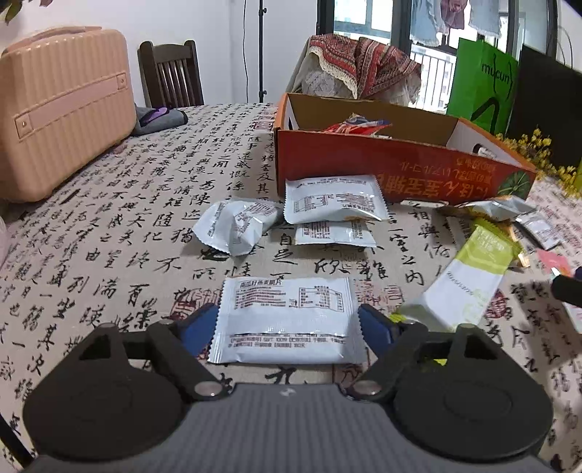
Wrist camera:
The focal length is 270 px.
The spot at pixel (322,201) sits 21.5 centimeters from the camera.
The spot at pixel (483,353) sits 7.0 centimeters from the camera.
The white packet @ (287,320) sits 14.7 centimeters from the camera.
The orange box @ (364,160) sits 23.5 centimeters from the camera.
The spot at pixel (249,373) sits 13.2 centimeters from the camera.
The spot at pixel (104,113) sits 34.7 centimeters from the camera.
